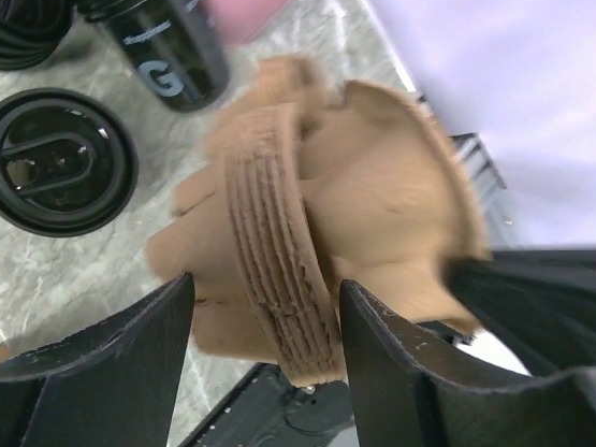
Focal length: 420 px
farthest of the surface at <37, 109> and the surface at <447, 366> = surface at <37, 109>
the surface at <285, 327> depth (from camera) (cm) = 12.9
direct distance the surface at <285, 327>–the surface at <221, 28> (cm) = 31.2
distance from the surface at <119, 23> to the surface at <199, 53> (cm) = 5.7
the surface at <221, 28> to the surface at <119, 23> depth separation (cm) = 7.9
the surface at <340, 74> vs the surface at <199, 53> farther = surface at <340, 74>
